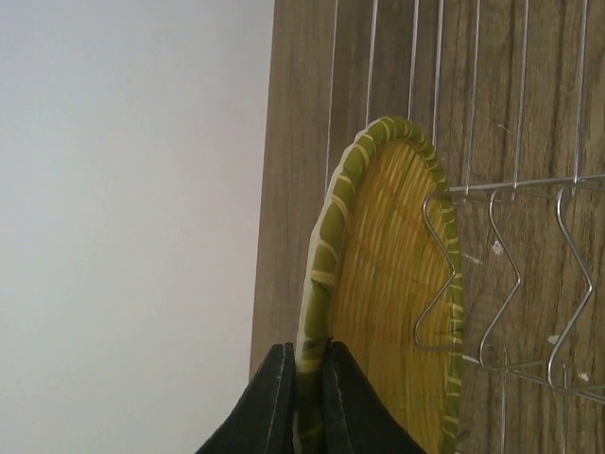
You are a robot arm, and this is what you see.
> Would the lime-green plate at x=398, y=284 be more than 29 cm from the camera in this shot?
no
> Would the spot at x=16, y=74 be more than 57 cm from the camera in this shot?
no
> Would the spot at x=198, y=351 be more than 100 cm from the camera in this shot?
no
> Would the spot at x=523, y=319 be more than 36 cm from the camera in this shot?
no
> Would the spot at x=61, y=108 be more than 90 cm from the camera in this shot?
no
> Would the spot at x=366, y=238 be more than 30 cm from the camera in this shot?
no
